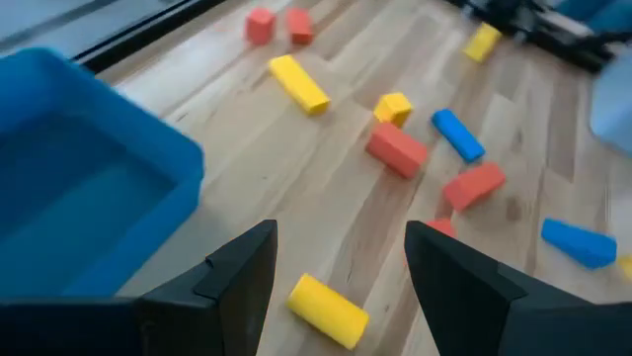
To tow the blue block located at x=448, y=125 toward the nearer side edge of the picture, do you pull it right?
Answer: yes
If the frame stays fixed, which way must the picture move to put the blue block located at x=448, y=125 in the centre, left or right?
Answer: left
